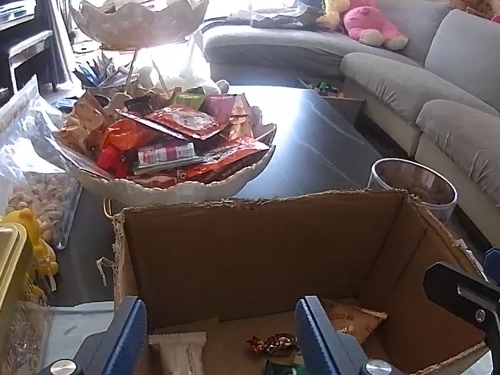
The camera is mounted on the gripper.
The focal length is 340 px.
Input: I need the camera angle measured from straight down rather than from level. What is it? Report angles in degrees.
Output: 56°
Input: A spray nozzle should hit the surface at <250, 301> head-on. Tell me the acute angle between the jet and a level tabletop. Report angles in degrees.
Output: 1°
